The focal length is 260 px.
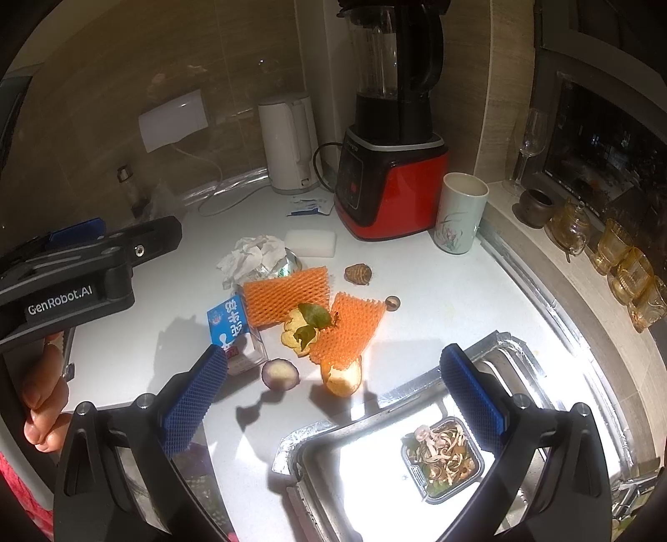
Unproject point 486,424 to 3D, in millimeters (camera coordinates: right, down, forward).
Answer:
(53, 51, 65)

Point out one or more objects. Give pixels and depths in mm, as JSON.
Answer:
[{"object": "peel", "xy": [290, 335], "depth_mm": 368}]

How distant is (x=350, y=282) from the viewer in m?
0.441

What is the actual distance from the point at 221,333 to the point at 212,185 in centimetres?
53.9

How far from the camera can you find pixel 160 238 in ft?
0.337

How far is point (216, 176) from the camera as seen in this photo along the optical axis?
68.0cm

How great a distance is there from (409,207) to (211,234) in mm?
454

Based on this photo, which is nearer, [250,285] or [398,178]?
[250,285]

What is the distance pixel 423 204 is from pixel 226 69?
60.2 cm

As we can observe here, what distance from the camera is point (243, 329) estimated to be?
338mm

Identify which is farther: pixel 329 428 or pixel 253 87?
pixel 253 87

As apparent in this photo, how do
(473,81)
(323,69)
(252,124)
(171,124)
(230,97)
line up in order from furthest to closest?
(252,124)
(230,97)
(171,124)
(323,69)
(473,81)

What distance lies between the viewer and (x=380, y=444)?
26.8cm

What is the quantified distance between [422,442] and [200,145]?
82.2cm

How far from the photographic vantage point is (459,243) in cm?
43.9

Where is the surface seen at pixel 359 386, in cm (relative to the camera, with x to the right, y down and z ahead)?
(3.6, 15.1, 32.2)

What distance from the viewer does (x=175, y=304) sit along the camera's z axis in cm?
43.9

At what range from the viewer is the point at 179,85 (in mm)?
440
